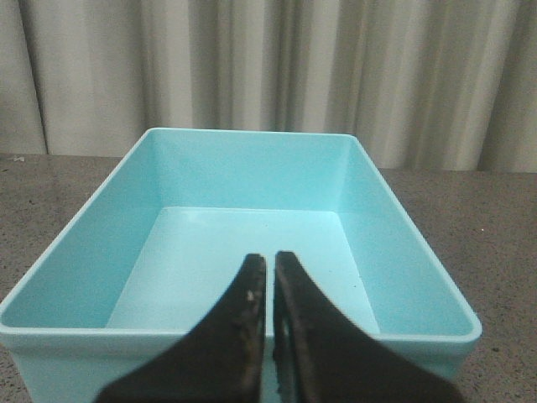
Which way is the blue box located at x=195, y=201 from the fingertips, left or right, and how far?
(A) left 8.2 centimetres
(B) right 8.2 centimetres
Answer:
A
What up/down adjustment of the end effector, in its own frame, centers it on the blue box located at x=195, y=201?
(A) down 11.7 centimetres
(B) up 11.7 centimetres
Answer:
A
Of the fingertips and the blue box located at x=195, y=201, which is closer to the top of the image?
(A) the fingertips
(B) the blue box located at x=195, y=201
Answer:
B
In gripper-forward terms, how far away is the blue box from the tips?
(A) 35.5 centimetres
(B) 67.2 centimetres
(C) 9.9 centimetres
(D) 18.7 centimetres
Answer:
A
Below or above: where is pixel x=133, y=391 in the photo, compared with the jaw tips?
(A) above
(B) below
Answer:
B
